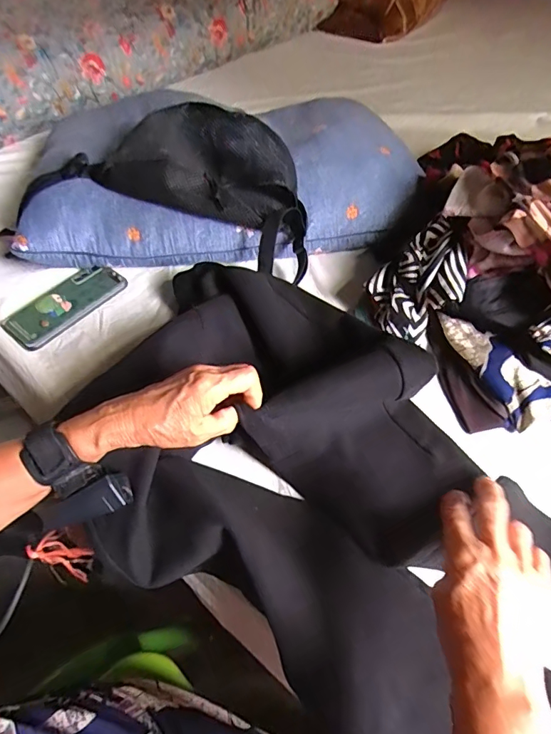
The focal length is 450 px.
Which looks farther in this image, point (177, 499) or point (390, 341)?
point (390, 341)

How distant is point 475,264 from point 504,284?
1.74 inches

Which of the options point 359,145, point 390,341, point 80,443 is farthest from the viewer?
point 359,145

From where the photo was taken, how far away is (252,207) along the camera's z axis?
0.620m

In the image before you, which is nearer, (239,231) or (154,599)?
(239,231)

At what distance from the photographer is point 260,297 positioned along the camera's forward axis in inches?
21.86

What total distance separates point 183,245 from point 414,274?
31.1cm

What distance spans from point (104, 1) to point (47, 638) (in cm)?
115.9

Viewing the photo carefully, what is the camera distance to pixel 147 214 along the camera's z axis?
618 mm

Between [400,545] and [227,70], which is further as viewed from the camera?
[227,70]

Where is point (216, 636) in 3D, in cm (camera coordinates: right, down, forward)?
(-10.2, 46.6, 76.6)

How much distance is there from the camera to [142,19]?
83.5 cm

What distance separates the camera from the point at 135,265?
635 mm

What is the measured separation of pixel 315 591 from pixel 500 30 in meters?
1.266

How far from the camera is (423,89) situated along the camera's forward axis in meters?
0.985

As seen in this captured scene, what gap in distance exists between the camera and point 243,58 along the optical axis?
3.375ft

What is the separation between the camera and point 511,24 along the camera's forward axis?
1.046 metres

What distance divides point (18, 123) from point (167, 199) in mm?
380

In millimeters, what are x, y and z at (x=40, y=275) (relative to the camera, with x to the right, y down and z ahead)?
(-333, -129, 642)

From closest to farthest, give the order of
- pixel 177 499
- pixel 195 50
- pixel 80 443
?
pixel 80 443, pixel 177 499, pixel 195 50

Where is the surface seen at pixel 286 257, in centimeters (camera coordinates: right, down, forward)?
(1.6, -16.1, 66.2)

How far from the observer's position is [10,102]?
74.0cm

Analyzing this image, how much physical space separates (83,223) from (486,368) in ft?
1.768
